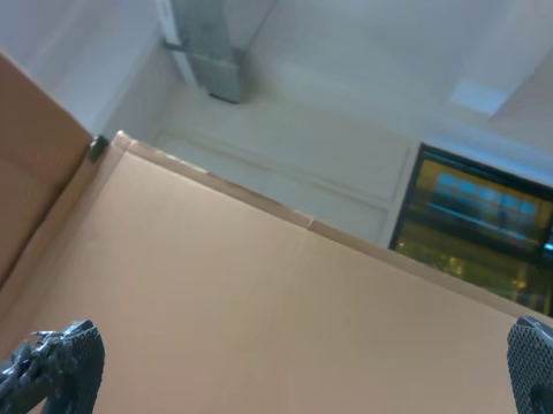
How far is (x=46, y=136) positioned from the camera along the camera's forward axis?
77.1cm

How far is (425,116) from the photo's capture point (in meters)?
2.611

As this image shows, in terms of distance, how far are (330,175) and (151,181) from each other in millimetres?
2046

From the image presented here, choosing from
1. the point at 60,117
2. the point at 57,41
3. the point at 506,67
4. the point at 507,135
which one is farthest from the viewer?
the point at 57,41

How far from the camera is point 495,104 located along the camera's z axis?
2.163m

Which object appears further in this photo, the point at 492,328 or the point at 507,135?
the point at 507,135

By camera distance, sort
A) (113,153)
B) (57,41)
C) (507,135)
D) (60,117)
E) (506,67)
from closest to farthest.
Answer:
1. (60,117)
2. (113,153)
3. (506,67)
4. (507,135)
5. (57,41)

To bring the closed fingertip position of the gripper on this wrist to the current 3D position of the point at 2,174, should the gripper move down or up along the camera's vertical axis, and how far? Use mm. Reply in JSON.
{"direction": "up", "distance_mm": 93}

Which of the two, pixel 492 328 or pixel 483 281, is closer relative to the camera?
pixel 492 328

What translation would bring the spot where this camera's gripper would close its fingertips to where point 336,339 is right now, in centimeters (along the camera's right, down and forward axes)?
(12.5, 25.9, 71.7)

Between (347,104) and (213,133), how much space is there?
1091 mm

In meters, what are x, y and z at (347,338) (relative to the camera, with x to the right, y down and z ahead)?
(0.157, 0.291, 0.812)

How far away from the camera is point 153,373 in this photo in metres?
0.798

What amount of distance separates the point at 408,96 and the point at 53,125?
2.328 meters

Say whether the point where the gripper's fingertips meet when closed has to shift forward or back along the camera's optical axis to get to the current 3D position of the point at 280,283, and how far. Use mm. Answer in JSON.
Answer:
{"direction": "forward", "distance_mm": 757}

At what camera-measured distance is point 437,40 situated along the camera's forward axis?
217.1cm

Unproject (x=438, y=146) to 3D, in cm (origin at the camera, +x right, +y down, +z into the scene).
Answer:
(124.3, -46.5, 276.1)

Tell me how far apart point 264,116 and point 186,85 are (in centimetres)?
74.3

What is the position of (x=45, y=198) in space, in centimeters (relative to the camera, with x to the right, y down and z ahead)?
(-47.7, -1.8, 82.3)

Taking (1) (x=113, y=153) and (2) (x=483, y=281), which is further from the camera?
(2) (x=483, y=281)

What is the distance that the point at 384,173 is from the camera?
279.1cm

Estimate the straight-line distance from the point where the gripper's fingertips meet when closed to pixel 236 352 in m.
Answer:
0.771

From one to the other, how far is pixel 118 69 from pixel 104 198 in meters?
2.147

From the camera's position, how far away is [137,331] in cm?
82.3

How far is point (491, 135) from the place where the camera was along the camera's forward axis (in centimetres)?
246.0

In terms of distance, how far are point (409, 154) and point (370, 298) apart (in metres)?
2.234

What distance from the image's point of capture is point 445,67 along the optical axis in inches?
89.41
